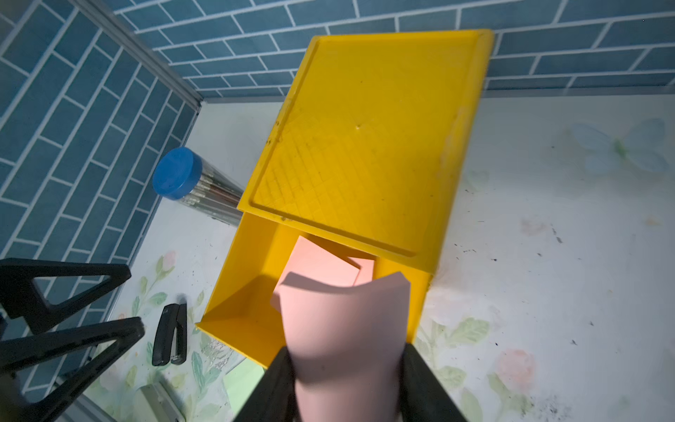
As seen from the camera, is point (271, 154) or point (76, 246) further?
point (76, 246)

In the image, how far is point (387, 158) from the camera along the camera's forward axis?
20.4cm

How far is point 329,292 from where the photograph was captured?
2.87 inches

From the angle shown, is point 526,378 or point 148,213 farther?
point 148,213

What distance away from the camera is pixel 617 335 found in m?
0.288

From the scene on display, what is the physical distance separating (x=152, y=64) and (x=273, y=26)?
1.253ft

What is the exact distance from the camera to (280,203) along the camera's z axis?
0.220m

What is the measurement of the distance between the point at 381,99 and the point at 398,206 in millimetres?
105

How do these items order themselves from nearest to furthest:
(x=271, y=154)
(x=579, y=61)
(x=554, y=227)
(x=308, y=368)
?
1. (x=308, y=368)
2. (x=271, y=154)
3. (x=554, y=227)
4. (x=579, y=61)

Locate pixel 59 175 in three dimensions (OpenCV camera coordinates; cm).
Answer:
(-59.1, -8.5, 49.7)

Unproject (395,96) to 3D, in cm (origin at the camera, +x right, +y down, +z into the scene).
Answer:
(5.1, -10.7, 22.2)

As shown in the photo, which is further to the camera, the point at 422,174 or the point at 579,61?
the point at 579,61

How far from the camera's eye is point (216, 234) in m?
0.523

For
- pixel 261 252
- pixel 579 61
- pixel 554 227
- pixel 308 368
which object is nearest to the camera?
pixel 308 368

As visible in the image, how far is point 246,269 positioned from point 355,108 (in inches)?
7.66

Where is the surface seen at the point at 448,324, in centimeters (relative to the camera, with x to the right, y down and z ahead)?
(15.5, 14.2, 34.3)

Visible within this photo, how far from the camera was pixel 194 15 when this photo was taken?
47.1 cm

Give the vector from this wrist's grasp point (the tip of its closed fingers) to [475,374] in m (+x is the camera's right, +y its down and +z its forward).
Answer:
(0.174, 0.143, 0.222)

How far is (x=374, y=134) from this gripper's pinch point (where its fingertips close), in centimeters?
17.4

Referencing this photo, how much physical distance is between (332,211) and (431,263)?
0.087m

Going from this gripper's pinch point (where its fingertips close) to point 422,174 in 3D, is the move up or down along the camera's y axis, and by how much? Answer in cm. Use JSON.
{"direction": "up", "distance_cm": 8.4}

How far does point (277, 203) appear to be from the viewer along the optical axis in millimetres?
221

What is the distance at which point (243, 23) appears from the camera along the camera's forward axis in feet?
1.514

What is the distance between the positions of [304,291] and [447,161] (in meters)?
0.160

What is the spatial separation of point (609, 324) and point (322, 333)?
41.4 cm

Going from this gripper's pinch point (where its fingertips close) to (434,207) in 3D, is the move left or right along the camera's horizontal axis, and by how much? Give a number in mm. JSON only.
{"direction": "right", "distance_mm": 65}

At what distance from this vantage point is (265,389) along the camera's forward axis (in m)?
0.073
